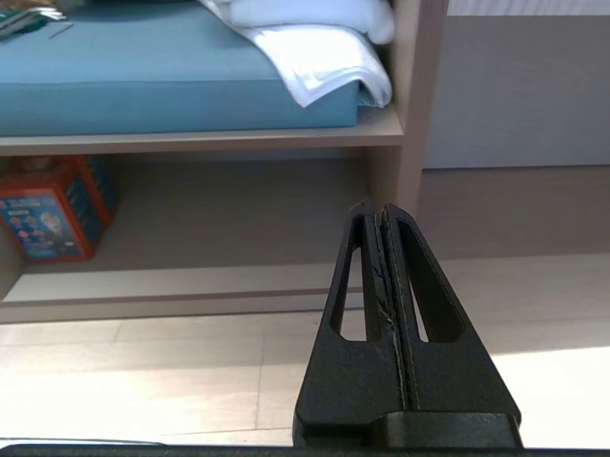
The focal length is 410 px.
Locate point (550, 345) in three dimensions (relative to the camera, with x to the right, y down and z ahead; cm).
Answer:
(51.1, 24.4, 79.9)

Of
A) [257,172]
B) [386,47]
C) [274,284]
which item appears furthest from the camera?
[257,172]

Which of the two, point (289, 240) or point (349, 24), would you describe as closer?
point (349, 24)

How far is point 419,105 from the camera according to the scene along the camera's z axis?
0.588 metres

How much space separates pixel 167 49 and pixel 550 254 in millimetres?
957

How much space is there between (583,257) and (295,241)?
2.377 ft

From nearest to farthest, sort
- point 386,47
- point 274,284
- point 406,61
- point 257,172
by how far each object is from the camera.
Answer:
point 406,61 → point 386,47 → point 274,284 → point 257,172

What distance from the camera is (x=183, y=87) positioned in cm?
61.1

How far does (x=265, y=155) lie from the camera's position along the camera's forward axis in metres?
1.190

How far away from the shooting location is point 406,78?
1.955ft

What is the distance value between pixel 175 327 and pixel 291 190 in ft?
1.433

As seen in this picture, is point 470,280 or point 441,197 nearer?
point 470,280

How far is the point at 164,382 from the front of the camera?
31.85 inches

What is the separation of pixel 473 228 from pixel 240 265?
0.614m

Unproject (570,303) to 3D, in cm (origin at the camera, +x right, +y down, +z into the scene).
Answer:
(60.4, 17.2, 87.0)

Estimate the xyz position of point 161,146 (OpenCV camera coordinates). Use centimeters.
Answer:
(-21.6, -12.4, 65.0)

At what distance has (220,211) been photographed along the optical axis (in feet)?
3.456

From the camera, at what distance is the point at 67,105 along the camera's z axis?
62.8cm

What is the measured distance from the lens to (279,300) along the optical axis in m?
0.880

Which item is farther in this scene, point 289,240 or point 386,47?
point 289,240

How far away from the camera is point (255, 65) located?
611 mm

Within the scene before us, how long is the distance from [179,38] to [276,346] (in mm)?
592

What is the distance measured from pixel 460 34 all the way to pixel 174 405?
3.482ft
